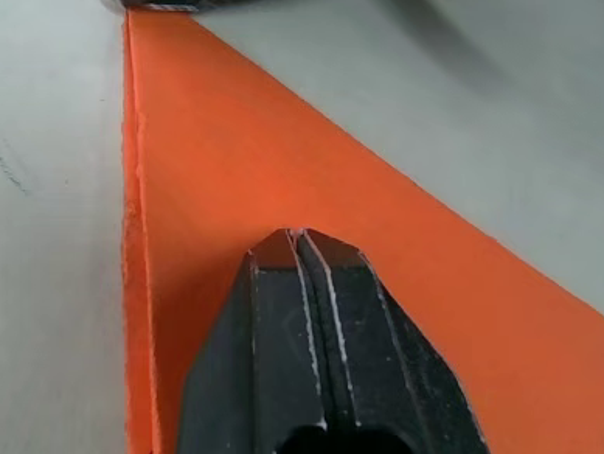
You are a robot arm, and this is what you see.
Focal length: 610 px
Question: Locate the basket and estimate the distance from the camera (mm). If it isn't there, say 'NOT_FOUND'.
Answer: NOT_FOUND

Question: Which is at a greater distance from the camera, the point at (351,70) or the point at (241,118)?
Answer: The point at (351,70)

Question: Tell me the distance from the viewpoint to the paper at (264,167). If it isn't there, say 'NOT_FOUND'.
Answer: 108 mm

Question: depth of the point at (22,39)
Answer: 116 mm

